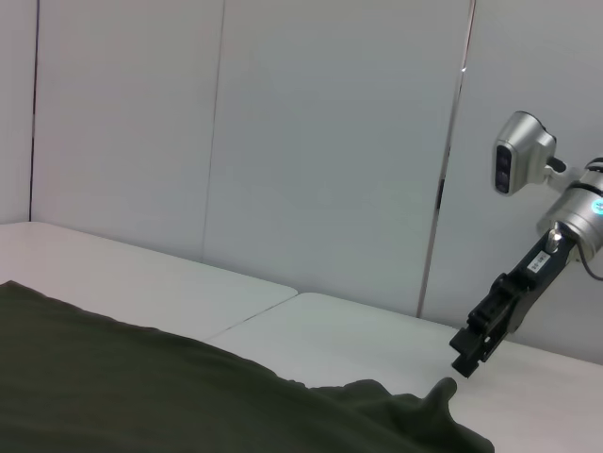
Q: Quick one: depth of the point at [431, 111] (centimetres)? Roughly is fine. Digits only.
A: 81
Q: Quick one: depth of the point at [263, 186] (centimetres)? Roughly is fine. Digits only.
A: 92
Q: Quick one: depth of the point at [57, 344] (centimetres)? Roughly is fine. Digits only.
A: 59
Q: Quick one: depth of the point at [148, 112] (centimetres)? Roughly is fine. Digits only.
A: 99
